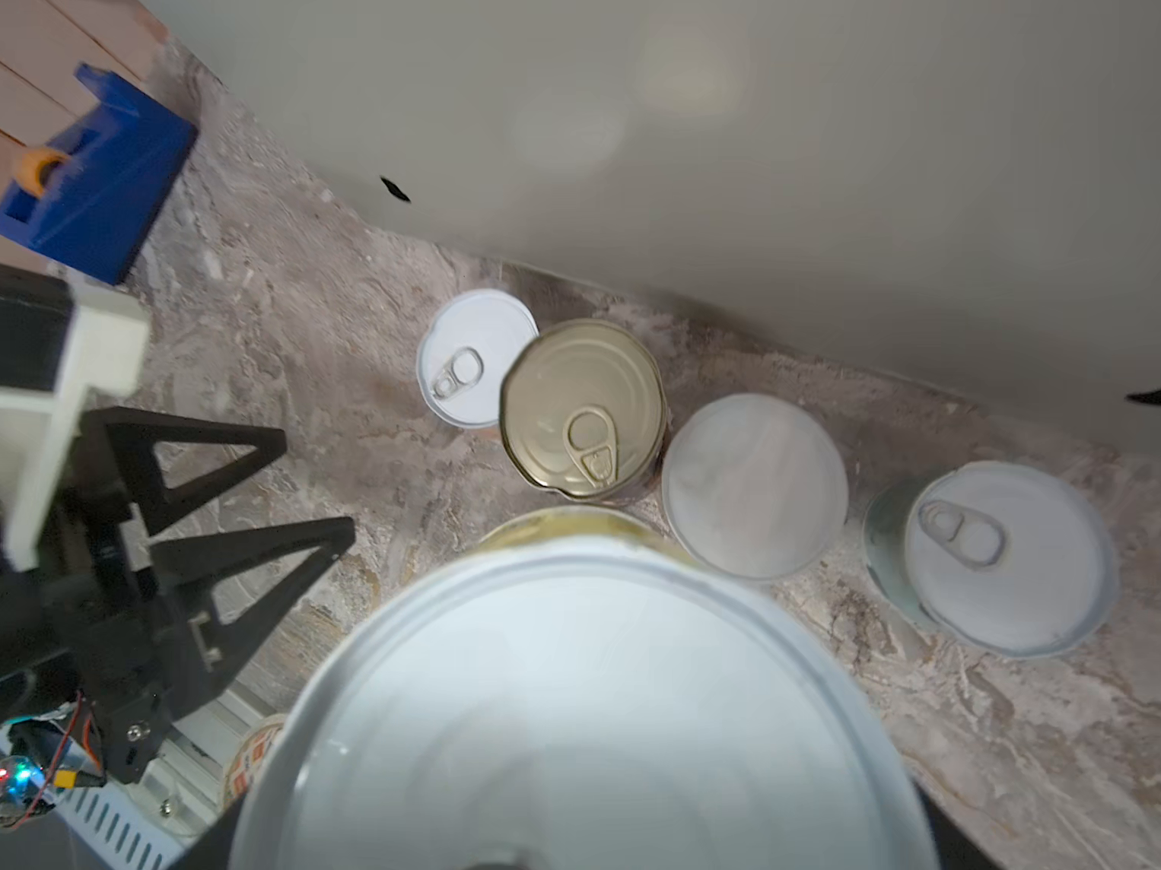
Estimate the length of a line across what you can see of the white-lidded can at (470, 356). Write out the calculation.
Real size ≈ 7.5 cm
Edge pixels: (443, 419), (500, 290)
Size in pixels = √((500 - 443)² + (419 - 290)²) = 141 px
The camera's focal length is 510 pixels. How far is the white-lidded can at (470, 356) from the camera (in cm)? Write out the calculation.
Depth = focal length × real size / size in pixels = 510 × 7.5 / 141 = 27.1 cm
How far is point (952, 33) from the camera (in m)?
0.111
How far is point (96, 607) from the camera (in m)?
0.176
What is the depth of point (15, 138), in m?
0.485
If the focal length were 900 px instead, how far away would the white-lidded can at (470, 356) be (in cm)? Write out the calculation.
Depth = focal length × real size / size in pixels = 900 × 7.5 / 141 = 47.9 cm
